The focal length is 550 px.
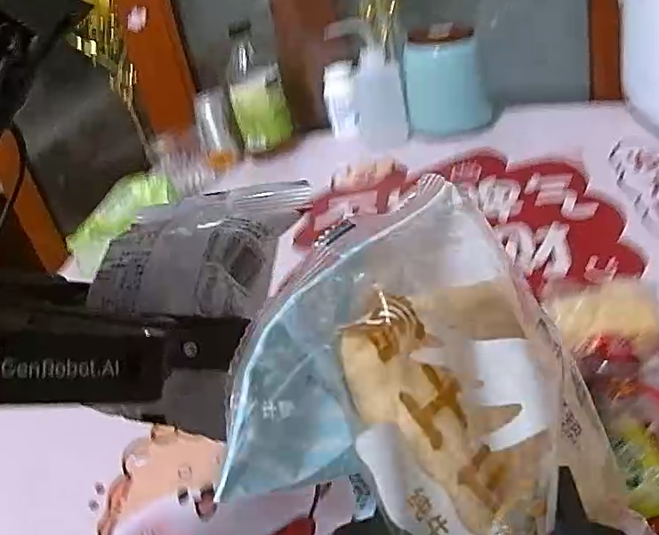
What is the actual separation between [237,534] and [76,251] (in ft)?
1.44

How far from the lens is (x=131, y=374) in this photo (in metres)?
0.16

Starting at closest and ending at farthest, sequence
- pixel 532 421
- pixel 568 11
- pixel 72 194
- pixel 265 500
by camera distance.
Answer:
pixel 532 421
pixel 265 500
pixel 568 11
pixel 72 194

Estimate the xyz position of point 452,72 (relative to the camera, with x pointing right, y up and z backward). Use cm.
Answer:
(13.8, 24.2, -62.7)

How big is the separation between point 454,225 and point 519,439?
2.18 inches

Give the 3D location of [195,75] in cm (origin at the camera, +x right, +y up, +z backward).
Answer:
(-22.7, 30.5, -81.9)

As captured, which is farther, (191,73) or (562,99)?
(191,73)

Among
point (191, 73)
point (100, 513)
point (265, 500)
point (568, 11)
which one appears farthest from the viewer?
point (191, 73)

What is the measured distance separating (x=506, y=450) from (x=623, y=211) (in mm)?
443

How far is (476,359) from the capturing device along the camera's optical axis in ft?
0.36

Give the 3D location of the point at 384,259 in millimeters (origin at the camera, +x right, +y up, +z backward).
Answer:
(13, 2, -127)

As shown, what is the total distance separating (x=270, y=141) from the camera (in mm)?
746

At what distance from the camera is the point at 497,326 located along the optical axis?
0.12 meters

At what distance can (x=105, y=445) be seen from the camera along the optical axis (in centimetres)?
40.1

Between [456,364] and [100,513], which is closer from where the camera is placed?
[456,364]

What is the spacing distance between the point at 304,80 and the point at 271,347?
2.436 feet

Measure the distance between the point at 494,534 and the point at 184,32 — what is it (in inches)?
33.44

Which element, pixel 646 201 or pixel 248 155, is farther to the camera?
pixel 248 155

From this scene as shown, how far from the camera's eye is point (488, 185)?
553 mm

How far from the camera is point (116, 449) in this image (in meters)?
0.39

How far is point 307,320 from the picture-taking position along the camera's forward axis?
0.402 ft

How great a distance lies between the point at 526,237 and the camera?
46.3 centimetres

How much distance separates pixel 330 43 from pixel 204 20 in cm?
20.1
